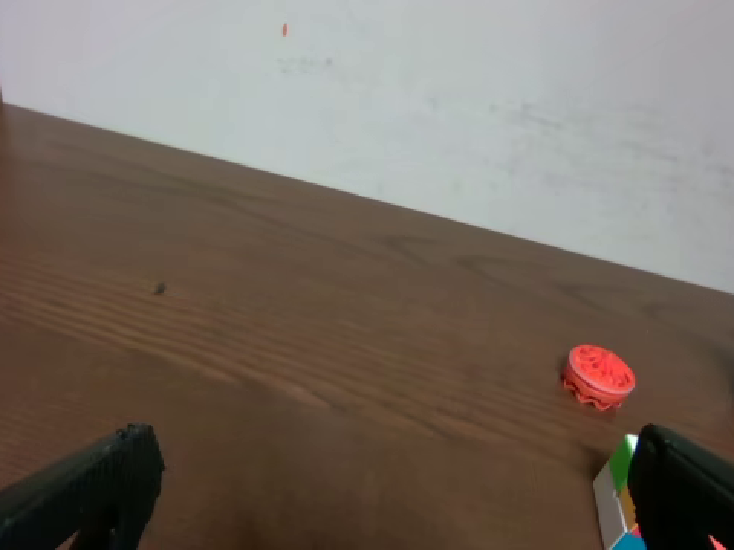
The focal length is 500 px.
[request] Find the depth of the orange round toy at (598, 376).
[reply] 36.9 cm.
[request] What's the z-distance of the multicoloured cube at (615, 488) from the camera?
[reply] 28.0 cm.
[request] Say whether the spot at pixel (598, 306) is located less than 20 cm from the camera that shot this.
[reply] No.
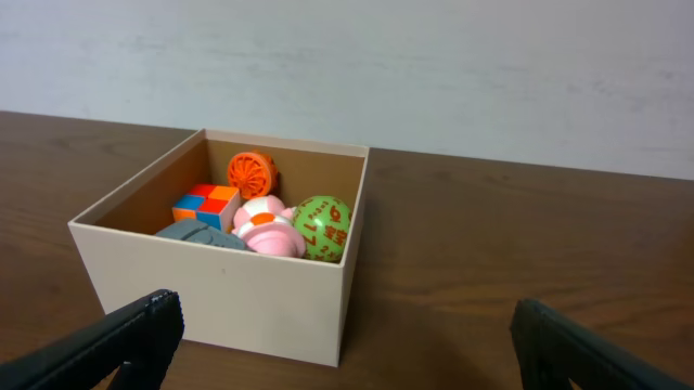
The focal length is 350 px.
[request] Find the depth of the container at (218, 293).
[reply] 23.6 cm.
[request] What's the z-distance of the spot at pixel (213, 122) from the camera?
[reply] 61.8 cm.
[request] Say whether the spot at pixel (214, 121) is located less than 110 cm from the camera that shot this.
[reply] Yes.
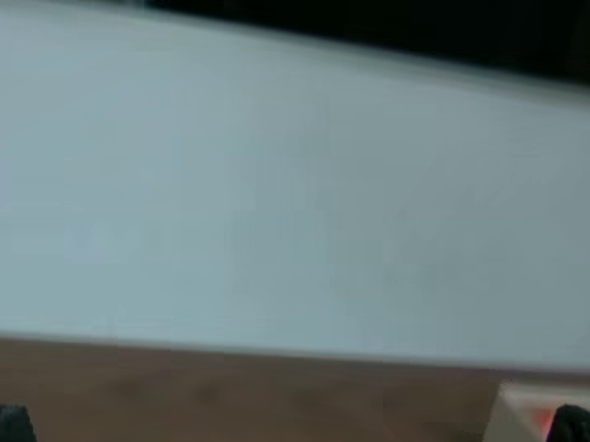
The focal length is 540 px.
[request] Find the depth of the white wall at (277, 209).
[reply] 62.2 cm.
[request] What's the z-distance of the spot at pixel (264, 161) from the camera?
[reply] 60.4 cm.
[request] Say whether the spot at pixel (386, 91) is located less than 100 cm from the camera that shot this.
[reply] Yes.
